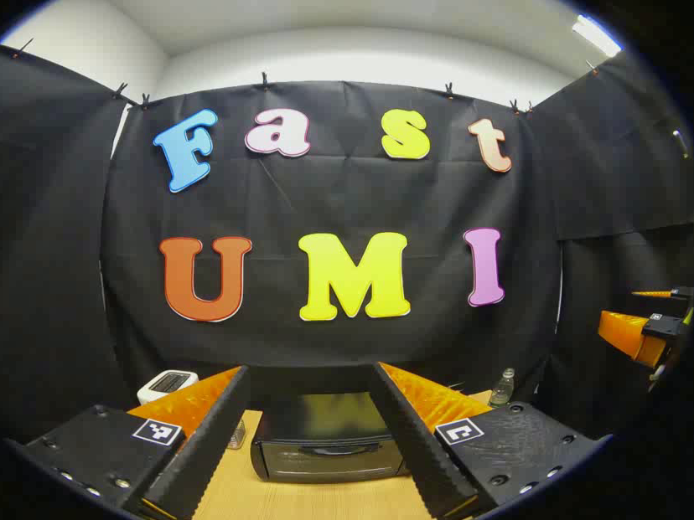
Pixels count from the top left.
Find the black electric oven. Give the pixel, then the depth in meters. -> (x=322, y=445), 0.326 m
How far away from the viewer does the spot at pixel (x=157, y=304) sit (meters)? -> 0.651 m.
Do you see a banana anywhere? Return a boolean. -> False
